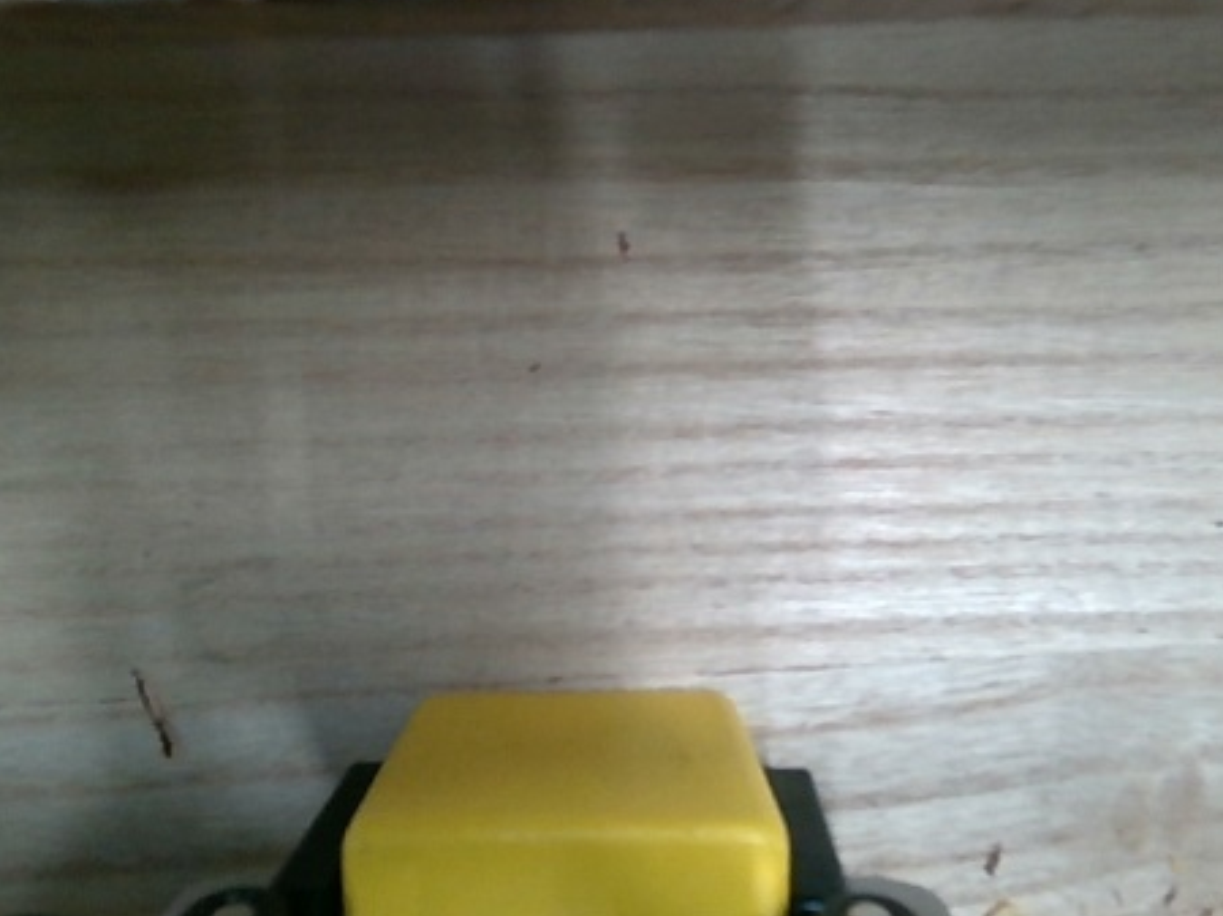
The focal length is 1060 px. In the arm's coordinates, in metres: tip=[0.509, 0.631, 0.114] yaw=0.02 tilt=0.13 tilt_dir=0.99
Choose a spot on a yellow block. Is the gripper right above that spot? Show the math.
Yellow block: at (555, 876)
Spot straight below the gripper: (586, 824)
Error right in the image ≈ -0.004 m
Error up in the image ≈ 0.013 m, after correcting for the viewing angle (in raw pixels, the point is below the landing spot)
Image right, in the arm's axes = (cos(yaw), sin(yaw)) = (cos(0.02), sin(0.02)) = (1.000, 0.020)
Image up, in the arm's axes = (-sin(yaw), cos(yaw)) = (-0.020, 1.000)
Move = error right × image right + error up × image up = -0.004 × (1.000, 0.020) + 0.013 × (-0.020, 1.000) = (-0.004, 0.013) m
New position = tip + move = (0.509, 0.631) + (-0.004, 0.013) = (0.505, 0.644) m
Distance to move = √((-0.004)² + 0.013²) = 0.014 m
Lined up (within 0.02 m)? 0.014 < 0.02, so yes
